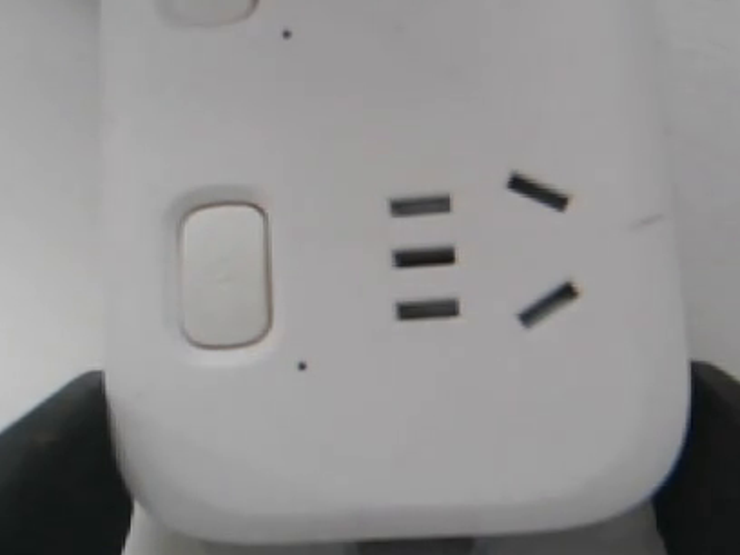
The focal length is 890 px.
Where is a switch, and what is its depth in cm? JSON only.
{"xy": [223, 238], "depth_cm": 10.7}
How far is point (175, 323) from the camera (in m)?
0.106
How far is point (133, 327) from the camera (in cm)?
10.7
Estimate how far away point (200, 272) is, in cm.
10.7
